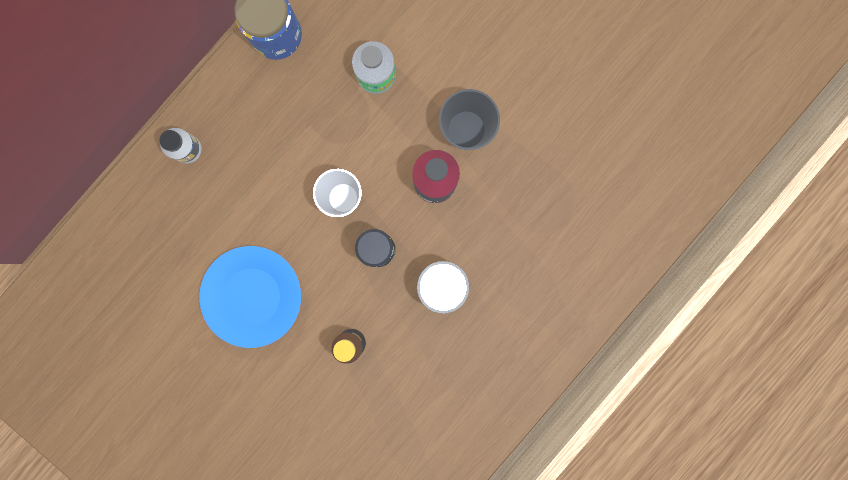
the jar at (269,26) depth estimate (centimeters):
130
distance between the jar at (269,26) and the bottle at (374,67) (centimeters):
16
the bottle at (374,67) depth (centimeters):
132
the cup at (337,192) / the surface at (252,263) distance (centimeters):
17
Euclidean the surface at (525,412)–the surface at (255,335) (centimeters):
43
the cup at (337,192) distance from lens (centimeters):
143
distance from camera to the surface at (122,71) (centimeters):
187
